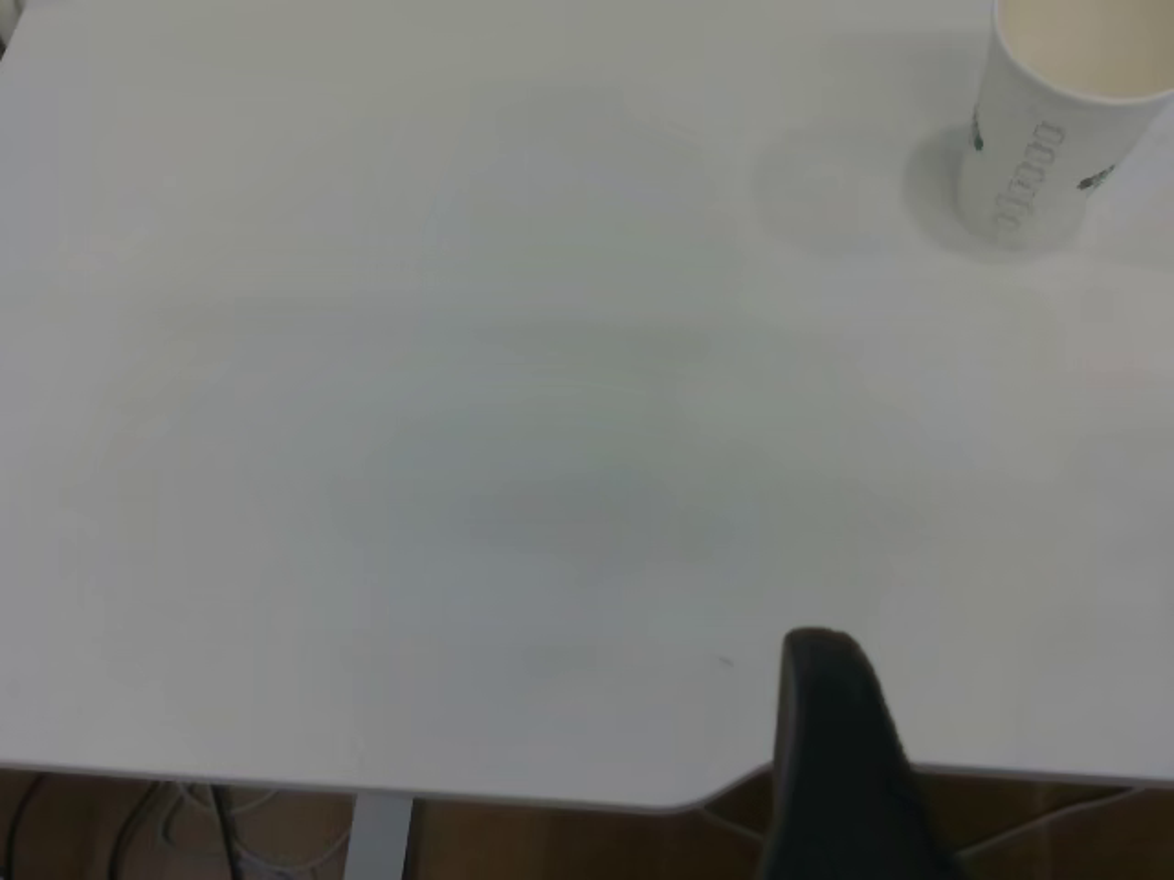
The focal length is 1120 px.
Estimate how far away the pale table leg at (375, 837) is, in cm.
120.1
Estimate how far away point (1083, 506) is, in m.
0.49
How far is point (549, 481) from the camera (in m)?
0.50
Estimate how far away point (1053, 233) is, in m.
0.54
